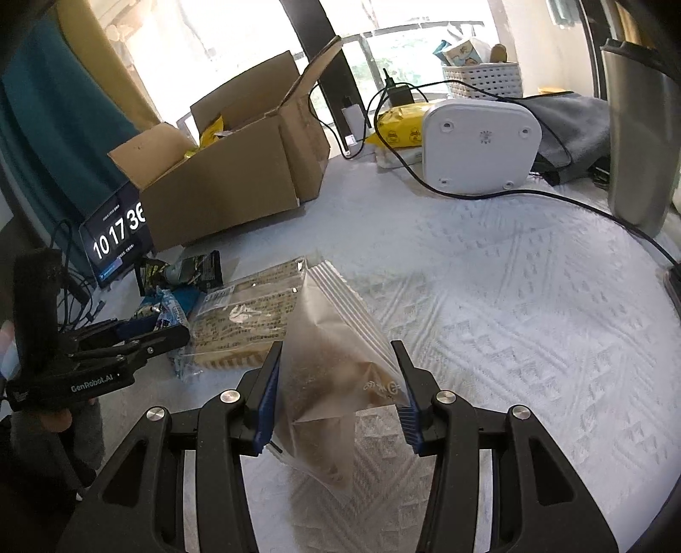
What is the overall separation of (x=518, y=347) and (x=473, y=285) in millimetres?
54

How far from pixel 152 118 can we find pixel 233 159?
0.360 m

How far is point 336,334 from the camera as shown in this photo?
89mm

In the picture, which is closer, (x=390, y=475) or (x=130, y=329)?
(x=390, y=475)

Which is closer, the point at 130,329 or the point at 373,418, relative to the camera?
the point at 373,418

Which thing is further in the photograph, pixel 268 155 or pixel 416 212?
pixel 268 155

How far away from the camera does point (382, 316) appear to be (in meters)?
0.174

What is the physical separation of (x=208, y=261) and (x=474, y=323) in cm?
25.0

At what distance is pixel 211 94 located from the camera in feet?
1.380

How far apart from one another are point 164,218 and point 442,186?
37.5cm

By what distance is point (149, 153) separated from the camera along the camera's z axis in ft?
1.182

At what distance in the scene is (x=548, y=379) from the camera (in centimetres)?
9.8

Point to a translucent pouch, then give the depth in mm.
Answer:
(328, 362), 86 mm

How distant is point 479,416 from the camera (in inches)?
2.66

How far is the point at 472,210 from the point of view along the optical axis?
0.209 metres

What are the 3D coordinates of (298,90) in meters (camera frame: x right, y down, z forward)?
(-0.048, -0.233, 0.261)

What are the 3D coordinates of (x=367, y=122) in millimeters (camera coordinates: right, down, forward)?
(48, -249, 362)

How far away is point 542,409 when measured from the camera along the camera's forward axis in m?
0.090
